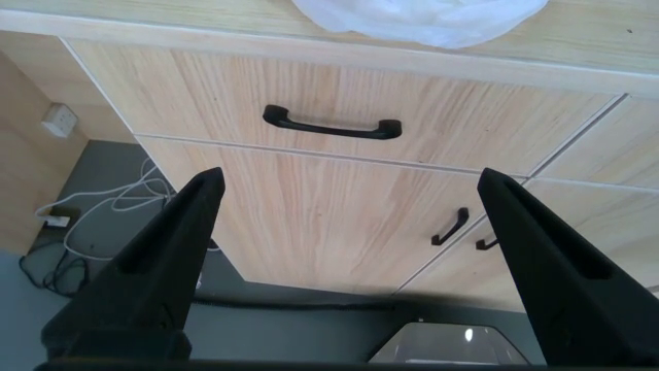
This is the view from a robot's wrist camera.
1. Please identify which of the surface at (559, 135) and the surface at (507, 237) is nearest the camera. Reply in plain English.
The closer one is the surface at (507, 237).
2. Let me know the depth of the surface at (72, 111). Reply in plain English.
39.0 inches.
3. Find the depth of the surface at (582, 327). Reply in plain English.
The depth is 3.0 inches.
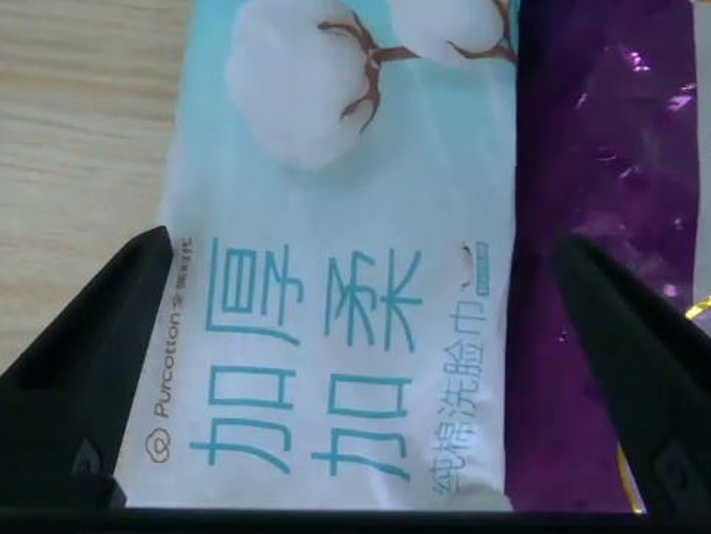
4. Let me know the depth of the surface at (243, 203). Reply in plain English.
5.0 inches.
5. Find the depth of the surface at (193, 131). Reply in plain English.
The depth is 5.1 inches.
